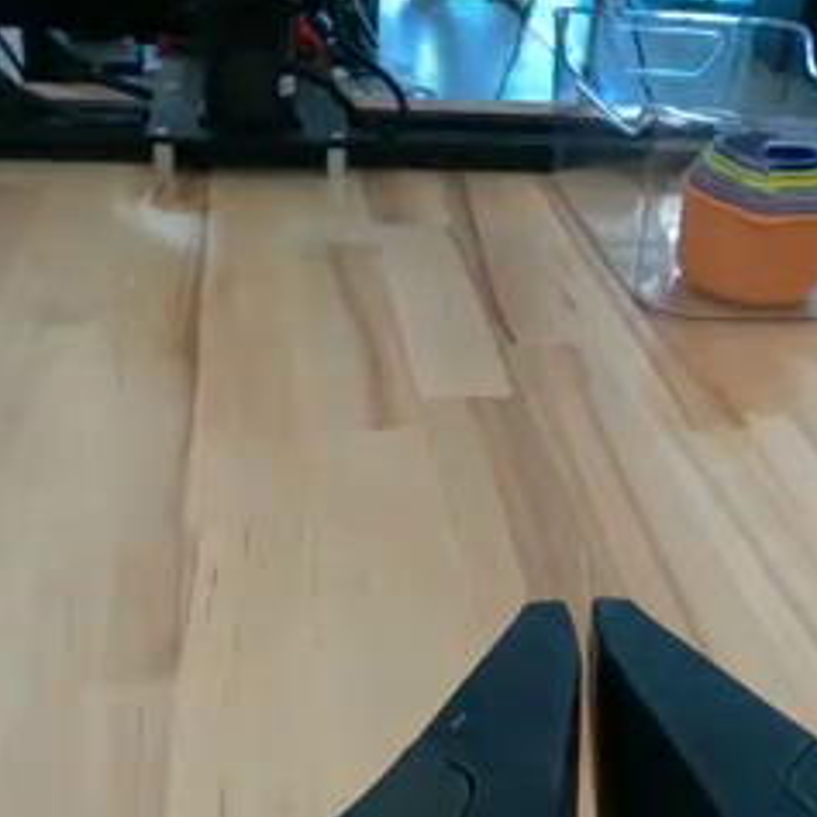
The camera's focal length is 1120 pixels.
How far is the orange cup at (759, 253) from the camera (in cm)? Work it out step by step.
Physical span ≈ 4.9 cm
Edges: (753, 306), (765, 214)
Span in the image = √((765 - 753)² + (306 - 214)²) = 93 px
Depth = focal length · physical span / span in the image = 1120 · 4.9 / 93 = 59.0 cm
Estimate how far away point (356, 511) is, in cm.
40.6
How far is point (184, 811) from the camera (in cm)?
28.7
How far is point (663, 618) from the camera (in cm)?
37.1
